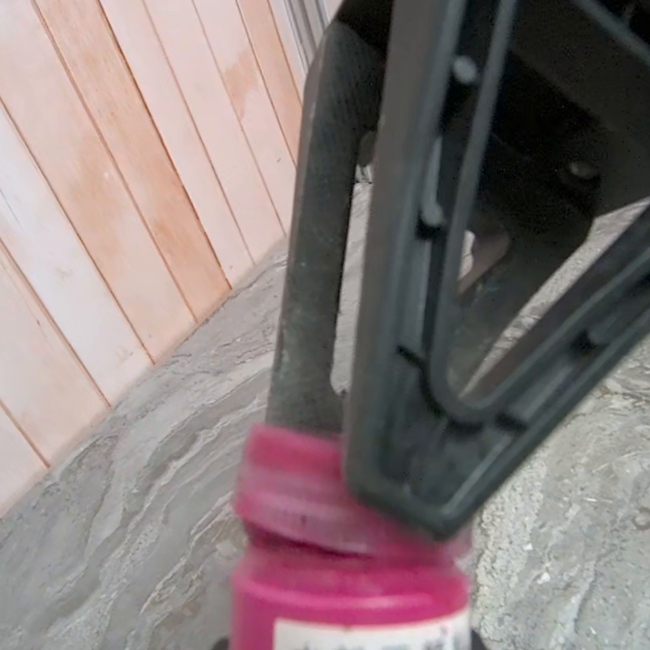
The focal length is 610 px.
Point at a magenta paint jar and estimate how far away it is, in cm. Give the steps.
Position in the image: (356, 645)
Edges: (233, 614), (468, 622)
Apparent size = sqrt((468 - 233)**2 + (622 - 614)**2) = 235 px
True size ~ 2.8 cm
Distance = focal length * true size / apparent size = 610 * 2.8 / 235 = 7.3 cm
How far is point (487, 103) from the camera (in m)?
0.068
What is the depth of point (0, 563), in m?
0.448
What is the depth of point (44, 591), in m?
0.415
